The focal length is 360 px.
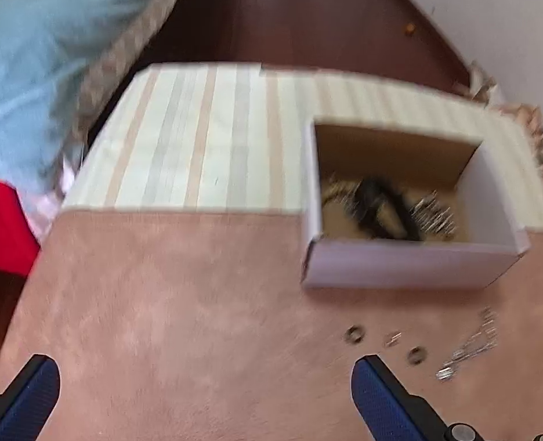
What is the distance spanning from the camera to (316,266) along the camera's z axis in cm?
25.7

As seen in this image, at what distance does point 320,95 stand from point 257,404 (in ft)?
1.18

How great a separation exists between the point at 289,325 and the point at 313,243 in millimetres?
75

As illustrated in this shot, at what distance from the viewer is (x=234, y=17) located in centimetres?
154.2

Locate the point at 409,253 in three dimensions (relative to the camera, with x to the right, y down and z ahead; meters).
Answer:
(0.097, 0.021, 0.234)

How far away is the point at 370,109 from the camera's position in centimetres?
42.1

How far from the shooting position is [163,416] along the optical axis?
21.9cm

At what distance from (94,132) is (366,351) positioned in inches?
19.57

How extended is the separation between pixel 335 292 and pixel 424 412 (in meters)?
0.21

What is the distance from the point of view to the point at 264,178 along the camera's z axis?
348 mm

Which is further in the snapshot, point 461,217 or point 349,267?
point 461,217

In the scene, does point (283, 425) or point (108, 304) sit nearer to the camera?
point (283, 425)

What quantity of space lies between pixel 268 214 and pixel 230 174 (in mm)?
61

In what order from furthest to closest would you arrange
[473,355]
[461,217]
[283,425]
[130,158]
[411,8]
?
[411,8], [130,158], [461,217], [473,355], [283,425]

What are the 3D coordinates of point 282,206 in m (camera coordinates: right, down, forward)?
(0.011, -0.013, 0.330)

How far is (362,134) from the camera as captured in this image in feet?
0.99

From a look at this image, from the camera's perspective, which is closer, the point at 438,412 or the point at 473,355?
the point at 438,412

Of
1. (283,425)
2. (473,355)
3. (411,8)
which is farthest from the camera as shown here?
(411,8)

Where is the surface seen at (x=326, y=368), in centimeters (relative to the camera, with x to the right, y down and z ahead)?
(4.4, 10.8, 24.8)

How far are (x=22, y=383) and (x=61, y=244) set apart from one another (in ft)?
0.86

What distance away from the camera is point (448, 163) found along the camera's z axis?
12.72 inches

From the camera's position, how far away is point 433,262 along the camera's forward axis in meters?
0.25

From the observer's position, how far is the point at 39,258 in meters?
0.29
